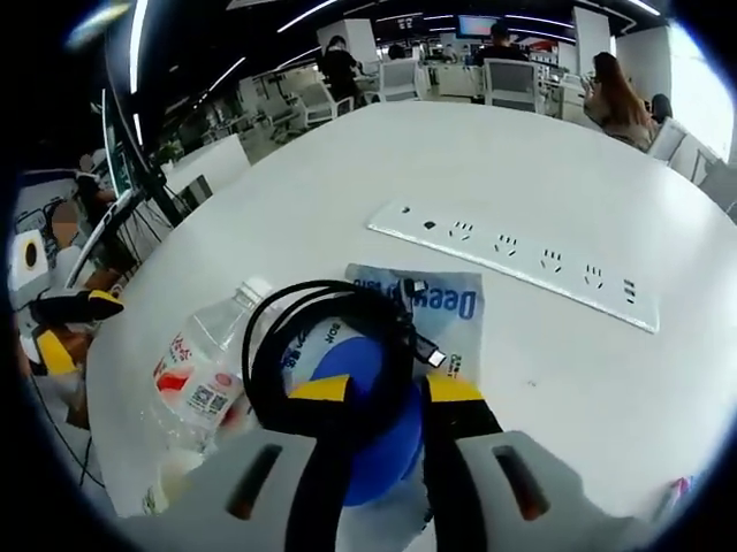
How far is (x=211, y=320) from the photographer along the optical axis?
12.8cm

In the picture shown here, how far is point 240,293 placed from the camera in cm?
14.7

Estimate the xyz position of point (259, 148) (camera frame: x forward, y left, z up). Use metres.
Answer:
(3.646, 2.224, 2.184)

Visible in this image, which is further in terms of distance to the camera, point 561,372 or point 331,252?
point 331,252

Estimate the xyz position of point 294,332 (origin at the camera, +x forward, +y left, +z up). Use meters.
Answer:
(0.154, 0.059, -0.044)

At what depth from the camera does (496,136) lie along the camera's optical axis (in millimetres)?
353

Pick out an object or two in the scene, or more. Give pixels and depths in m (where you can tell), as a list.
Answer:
- coiled black cable (329, 329)
- bottle (207, 368): 0.108 m
- blue printed packet (456, 300): 0.130 m
- long white power strip (518, 259): 0.172 m

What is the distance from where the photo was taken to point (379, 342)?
13.7 cm

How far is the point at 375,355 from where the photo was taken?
5.14 inches

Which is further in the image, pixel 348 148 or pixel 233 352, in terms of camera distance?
pixel 348 148

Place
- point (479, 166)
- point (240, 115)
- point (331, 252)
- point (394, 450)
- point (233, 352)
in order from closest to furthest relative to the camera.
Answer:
point (394, 450)
point (233, 352)
point (331, 252)
point (479, 166)
point (240, 115)

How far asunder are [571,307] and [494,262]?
0.071 m

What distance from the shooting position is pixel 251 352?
0.466ft

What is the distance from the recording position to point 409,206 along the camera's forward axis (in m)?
0.244

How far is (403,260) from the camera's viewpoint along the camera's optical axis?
0.641 ft

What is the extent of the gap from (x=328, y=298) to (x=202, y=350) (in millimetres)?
93

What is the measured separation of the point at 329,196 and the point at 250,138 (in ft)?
17.249

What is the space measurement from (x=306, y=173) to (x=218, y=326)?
12.17 inches
